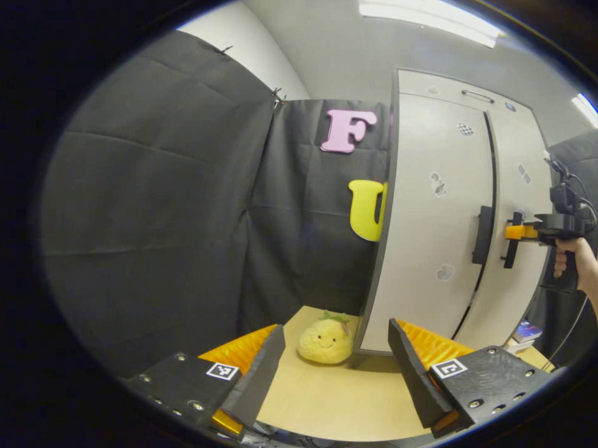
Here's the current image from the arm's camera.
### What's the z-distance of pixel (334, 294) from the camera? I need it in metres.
Maybe 1.041 m.

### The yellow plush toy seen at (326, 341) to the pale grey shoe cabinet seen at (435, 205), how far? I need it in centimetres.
Estimated: 55.8 cm.

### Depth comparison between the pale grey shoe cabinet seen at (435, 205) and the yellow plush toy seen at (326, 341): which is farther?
The yellow plush toy is the more distant one.

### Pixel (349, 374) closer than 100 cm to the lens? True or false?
true

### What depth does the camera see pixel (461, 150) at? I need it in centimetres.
Somewhere near 34.6 cm.

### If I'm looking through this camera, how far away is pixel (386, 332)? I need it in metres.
Maybe 0.438 m.

